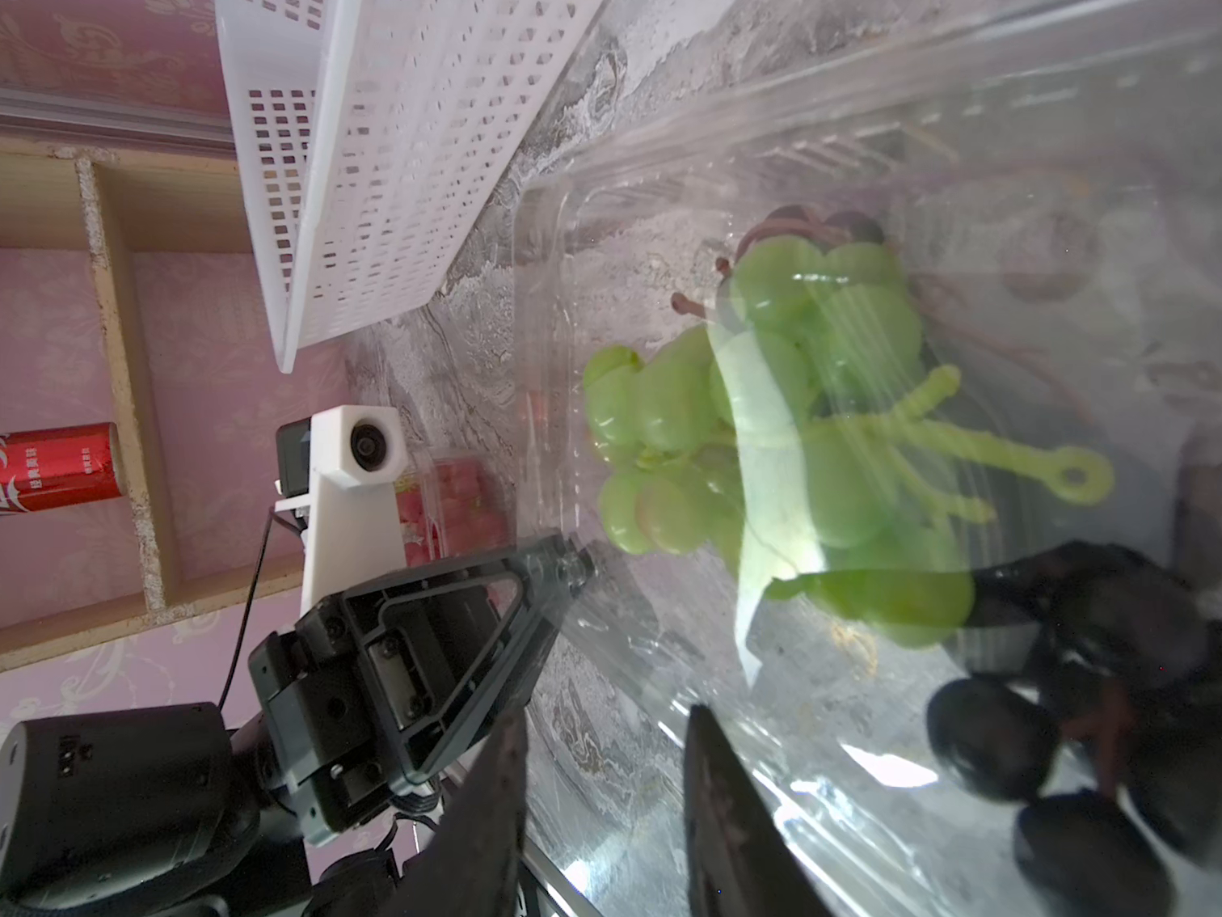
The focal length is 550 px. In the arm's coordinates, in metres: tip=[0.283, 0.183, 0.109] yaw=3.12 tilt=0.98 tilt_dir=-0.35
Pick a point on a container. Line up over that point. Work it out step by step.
Container: pixel (1143, 206)
Spot straight below the gripper: (894, 581)
Gap right in the image ≈ 0.038 m
Gap up in the image ≈ 0.087 m
Image right, in the arm's axes = (cos(yaw), sin(yaw)) = (cos(3.12), sin(3.12)) = (-1.000, 0.022)
Image up, in the arm's axes = (-sin(yaw), cos(yaw)) = (-0.022, -1.000)
Move = gap right × image right + gap up × image up = 0.038 × (-1.000, 0.022) + 0.087 × (-0.022, -1.000) = (-0.040, -0.086) m
Goal = tip + move = (0.283, 0.183) + (-0.040, -0.086) = (0.243, 0.097) m
Length of the move = √((-0.040)² + (-0.086)²) = 0.095 m
Lined up before the move (within 0.02 m)? 0.095 ≥ 0.02, so no
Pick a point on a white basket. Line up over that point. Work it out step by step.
White basket: pixel (394, 61)
Spot straight below the gripper: (894, 581)
Gap right in the image ≈ -0.123 m
Gap up in the image ≈ 0.139 m
Image right, in the arm's axes = (cos(yaw), sin(yaw)) = (cos(3.12), sin(3.12)) = (-1.000, 0.022)
Image up, in the arm's axes = (-sin(yaw), cos(yaw)) = (-0.022, -1.000)
Move = gap right × image right + gap up × image up = -0.123 × (-1.000, 0.022) + 0.139 × (-0.022, -1.000) = (0.120, -0.142) m
Goal = tip + move = (0.283, 0.183) + (0.120, -0.142) = (0.403, 0.041) m
Length of the move = √(0.120² + (-0.142)²) = 0.186 m
Lined up before the move (within 0.02 m)? 0.186 ≥ 0.02, so no
